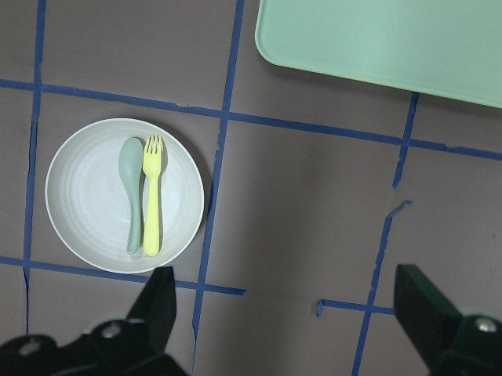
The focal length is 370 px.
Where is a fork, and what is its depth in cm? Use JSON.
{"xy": [152, 154], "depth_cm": 45.9}
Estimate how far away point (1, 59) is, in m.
0.458
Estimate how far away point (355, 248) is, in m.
0.508
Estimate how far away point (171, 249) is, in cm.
49.3
